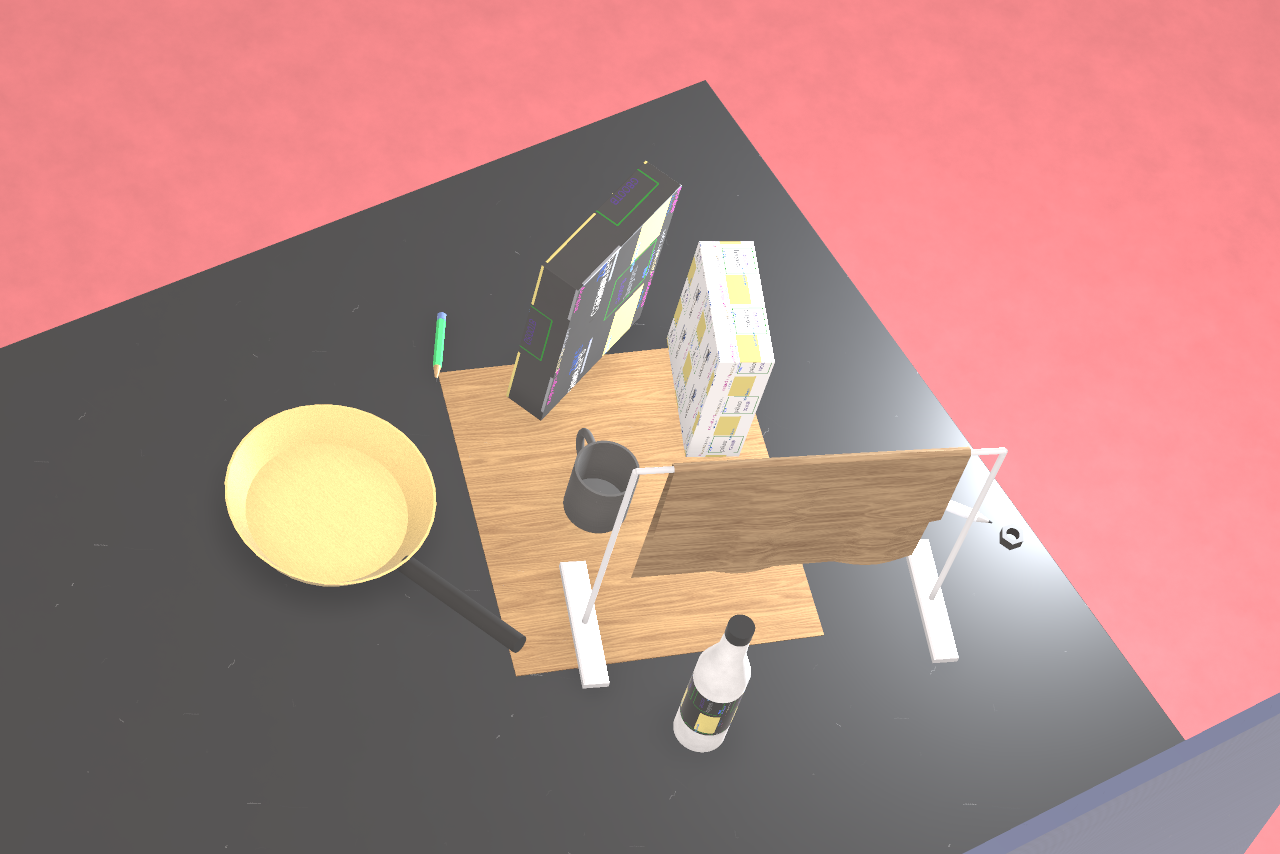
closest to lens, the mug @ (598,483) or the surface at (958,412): The mug @ (598,483).
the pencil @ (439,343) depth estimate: 14 feet.
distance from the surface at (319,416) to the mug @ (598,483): 1 foot.
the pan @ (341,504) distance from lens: 13 feet.
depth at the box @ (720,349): 13 feet.
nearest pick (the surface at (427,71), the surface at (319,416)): The surface at (319,416).
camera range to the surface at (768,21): 19 feet.
